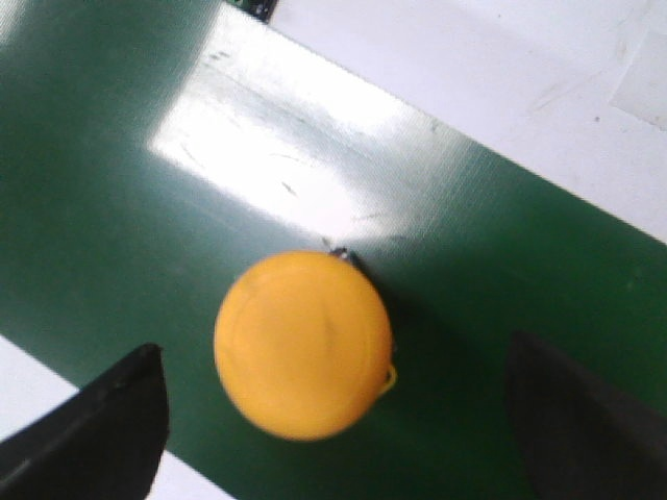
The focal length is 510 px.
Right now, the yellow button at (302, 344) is 1.4 centimeters from the gripper tips.
